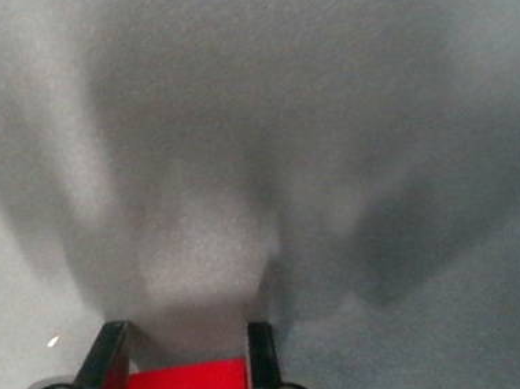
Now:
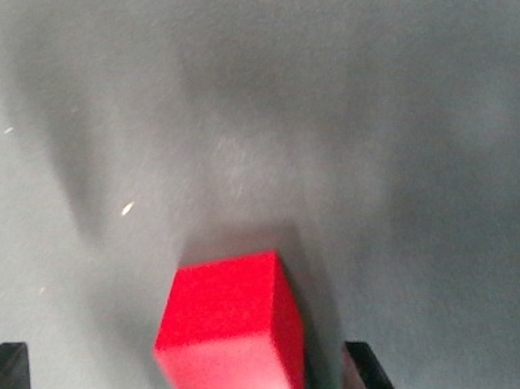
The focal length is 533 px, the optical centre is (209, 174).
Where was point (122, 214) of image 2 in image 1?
[49, 346]
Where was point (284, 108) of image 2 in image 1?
[207, 241]
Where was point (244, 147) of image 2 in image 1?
[170, 278]
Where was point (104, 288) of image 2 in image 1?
out of view
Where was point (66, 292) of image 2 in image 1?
out of view
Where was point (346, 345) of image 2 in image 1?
on the gripper
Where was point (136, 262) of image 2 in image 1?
out of view
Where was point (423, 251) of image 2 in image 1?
[356, 367]
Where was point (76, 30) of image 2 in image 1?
out of view
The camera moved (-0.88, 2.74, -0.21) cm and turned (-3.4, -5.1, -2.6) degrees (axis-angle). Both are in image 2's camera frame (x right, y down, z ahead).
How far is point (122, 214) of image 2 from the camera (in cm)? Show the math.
In image 1: (49, 346)
Lens distortion: small
Without the rotation = (49, 346) rotated by (3.4, 5.1, 2.6) degrees = (95, 302)
Parallax in y = 302 - 214 = 88 px
Pixels from centre = 302 - 174 = 128 px
Depth = (focal length * move down - pixels from centre * move ahead) / parallax = (533 * 2.74 - 128 * (-0.21)) / 88 = (1460.42 - (-26.88)) / 88 = 1487.3 / 88 = 16.9 cm
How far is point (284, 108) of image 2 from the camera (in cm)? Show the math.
In image 1: (207, 241)
Lens distortion: small
Without the rotation = (207, 241) rotated by (3.4, 5.1, 2.6) degrees = (252, 210)
Parallax in y = 210 - 108 = 102 px
Pixels from centre = 210 - 174 = 36 px
Depth = (focal length * move down - pixels from centre * move ahead) / parallax = (533 * 2.74 - 36 * (-0.21)) / 102 = (1460.42 - (-7.56)) / 102 = 1467.98 / 102 = 14.4 cm
